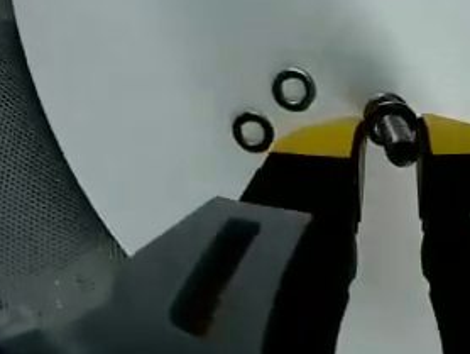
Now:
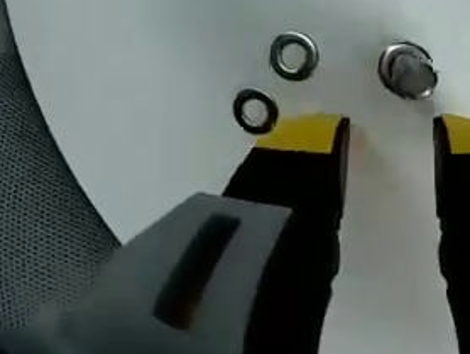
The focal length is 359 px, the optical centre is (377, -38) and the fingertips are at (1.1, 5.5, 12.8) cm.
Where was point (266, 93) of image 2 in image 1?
[265, 118]
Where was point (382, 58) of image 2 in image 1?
[370, 106]
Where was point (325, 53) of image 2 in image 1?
[322, 90]
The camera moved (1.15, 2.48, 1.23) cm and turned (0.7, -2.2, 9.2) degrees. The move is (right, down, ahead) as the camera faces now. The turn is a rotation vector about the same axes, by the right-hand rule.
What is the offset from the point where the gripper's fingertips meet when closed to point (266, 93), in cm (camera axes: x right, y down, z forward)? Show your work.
Same point in image 1: (265, 118)
Lens distortion: too large to triangulate
Depth ≈ 13.1 cm
Right of the camera ≈ -4.4 cm
Down from the camera ≈ 5.2 cm
From the fingertips = (right, down, depth) - fingertips = (-4.4, 5.2, 13.1) - (1.1, 5.5, 12.8) = (-5.5, -0.3, 0.3) cm
Would closing now pinch that exact spot? no
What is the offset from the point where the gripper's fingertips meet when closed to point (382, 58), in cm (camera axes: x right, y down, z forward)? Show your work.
Same point in image 1: (370, 106)
Lens distortion: too large to triangulate
Depth ≈ 13.4 cm
Right of the camera = (x - centre x) · depth / focal length = (382 - 377) · 13.4 / 359 = 0.2 cm
Down from the camera = (y - centre y) · depth / focal length = (58 - (-38)) · 13.4 / 359 = 3.6 cm
From the fingertips = (right, down, depth) - fingertips = (0.2, 3.6, 13.4) - (1.1, 5.5, 12.8) = (-0.9, -1.9, 0.6) cm
Would closing now pinch that exact spot? no
